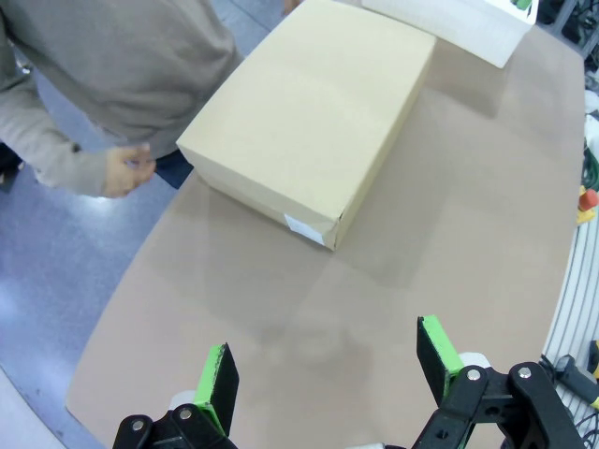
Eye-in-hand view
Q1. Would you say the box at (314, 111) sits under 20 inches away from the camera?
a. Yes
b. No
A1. a

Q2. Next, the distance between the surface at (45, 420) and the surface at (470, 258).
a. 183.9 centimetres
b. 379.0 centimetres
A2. a

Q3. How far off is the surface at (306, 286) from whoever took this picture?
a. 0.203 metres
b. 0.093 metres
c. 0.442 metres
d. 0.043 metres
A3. c

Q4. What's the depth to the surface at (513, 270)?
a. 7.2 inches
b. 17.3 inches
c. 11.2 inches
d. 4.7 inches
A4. b

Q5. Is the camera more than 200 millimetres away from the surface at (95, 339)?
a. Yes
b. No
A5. a

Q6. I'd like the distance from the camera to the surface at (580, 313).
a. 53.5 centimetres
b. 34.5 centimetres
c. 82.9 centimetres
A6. a

